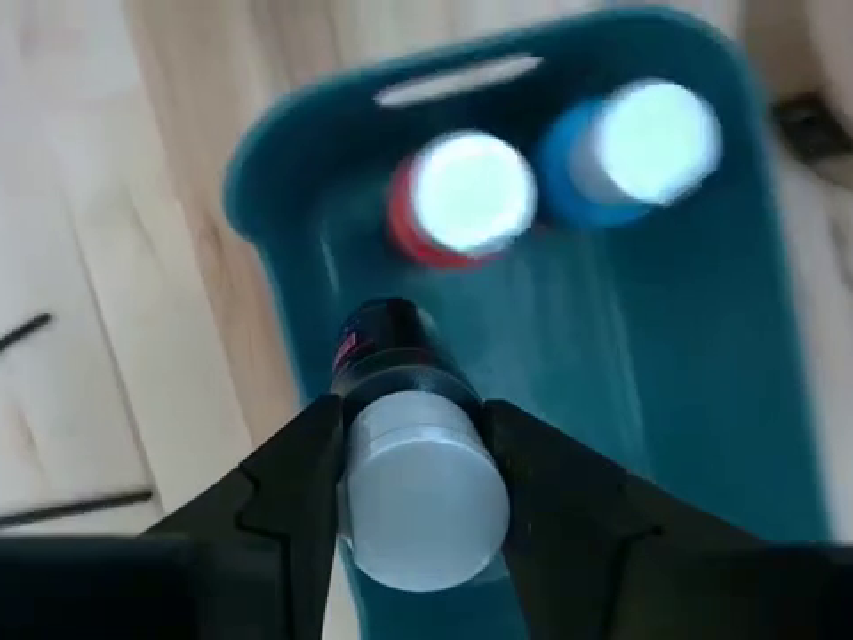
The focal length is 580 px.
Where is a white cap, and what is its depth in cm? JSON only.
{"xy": [473, 196], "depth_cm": 12.6}
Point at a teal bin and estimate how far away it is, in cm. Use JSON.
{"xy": [619, 328], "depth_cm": 23.3}
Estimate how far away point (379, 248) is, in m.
0.229
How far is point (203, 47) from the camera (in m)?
0.222
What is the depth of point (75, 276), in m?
0.230
